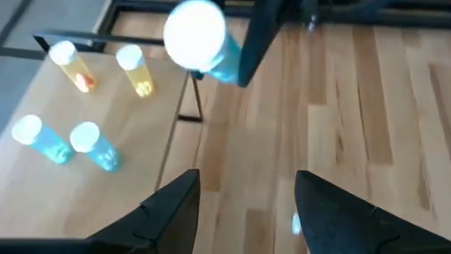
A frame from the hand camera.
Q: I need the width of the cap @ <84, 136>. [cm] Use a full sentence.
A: Measured across, the cap @ <84, 136> comes to 2.8 cm.
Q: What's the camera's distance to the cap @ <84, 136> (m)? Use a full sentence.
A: The cap @ <84, 136> lies at roughly 0.254 m from the camera.
